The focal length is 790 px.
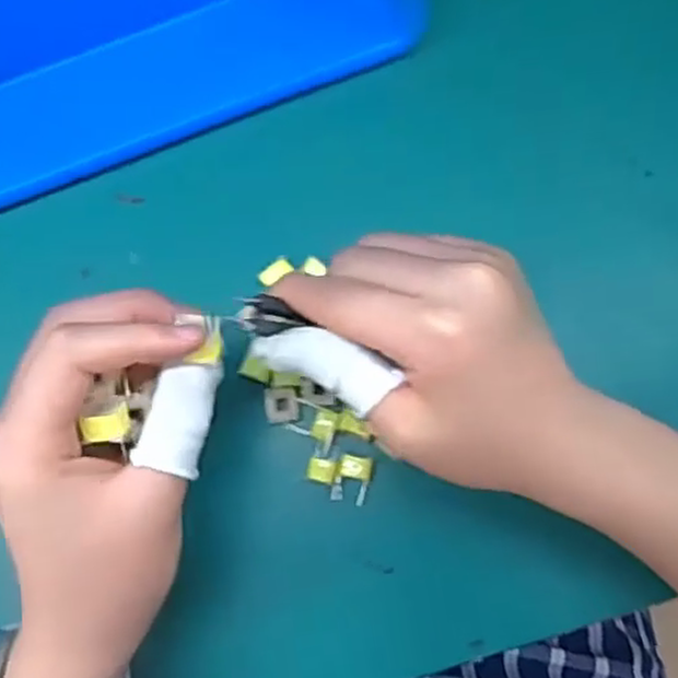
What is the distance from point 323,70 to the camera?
0.39 meters

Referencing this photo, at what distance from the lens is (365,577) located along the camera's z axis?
1.196 ft

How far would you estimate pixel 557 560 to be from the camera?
0.34 m

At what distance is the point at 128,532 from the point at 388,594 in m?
0.14

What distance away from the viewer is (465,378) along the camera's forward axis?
25.9 cm

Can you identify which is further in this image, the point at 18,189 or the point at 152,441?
the point at 18,189

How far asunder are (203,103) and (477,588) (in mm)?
266

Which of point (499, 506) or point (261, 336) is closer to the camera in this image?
point (261, 336)

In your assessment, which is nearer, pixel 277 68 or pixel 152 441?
pixel 152 441

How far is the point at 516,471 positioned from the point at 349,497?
0.10 metres

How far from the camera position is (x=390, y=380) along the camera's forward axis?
27.8 centimetres

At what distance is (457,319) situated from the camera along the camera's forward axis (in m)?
0.25

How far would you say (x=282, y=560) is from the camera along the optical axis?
372mm

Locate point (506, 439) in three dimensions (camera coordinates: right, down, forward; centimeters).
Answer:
(6.0, 3.5, 27.6)

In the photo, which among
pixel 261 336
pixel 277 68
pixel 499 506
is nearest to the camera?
pixel 261 336

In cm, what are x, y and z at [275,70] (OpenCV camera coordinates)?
(-3.0, -13.2, 38.8)

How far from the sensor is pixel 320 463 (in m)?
0.36

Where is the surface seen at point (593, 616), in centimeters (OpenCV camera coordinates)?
(11.1, 12.0, 34.0)

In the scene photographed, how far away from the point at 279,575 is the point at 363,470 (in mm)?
64

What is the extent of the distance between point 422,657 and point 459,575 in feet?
0.14

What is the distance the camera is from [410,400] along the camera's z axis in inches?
10.73

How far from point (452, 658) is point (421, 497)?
0.07 m

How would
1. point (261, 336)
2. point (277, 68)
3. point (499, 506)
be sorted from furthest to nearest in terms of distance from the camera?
point (277, 68), point (499, 506), point (261, 336)
